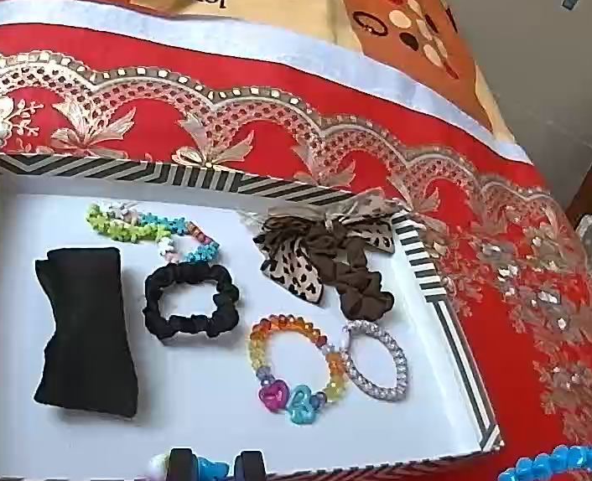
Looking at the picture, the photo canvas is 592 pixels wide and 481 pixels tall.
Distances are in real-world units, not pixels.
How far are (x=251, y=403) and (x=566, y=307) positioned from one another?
0.421 meters

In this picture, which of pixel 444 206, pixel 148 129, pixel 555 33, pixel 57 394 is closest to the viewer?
pixel 57 394

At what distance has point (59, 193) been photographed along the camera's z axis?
34.2 centimetres

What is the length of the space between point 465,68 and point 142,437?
0.673 m

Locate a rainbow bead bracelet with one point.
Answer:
(293, 363)

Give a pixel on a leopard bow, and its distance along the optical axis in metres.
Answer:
(323,257), 0.381 metres

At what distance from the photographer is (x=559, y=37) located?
2.897ft

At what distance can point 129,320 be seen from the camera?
11.63 inches

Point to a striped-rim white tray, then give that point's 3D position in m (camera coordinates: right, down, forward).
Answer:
(465, 375), at (0.124, 0.091, 0.348)

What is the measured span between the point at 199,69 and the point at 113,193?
179mm

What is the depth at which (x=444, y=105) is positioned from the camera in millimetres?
598

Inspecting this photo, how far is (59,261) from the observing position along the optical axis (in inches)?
10.96

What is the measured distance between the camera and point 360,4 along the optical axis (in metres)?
0.645

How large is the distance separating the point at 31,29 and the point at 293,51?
0.259 meters

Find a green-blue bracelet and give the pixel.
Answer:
(147, 226)

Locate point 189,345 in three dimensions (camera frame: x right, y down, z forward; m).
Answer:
(-0.064, 0.063, 0.301)

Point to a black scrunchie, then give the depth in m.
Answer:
(192, 300), 0.327 m

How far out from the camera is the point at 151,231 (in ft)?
1.122

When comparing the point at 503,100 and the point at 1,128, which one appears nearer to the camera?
the point at 1,128

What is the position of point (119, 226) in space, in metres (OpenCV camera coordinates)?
(-0.117, -0.012, 0.332)

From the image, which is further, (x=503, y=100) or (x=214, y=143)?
(x=503, y=100)

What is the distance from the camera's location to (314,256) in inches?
14.98

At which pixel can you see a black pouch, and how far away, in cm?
[84,333], 23.9 cm
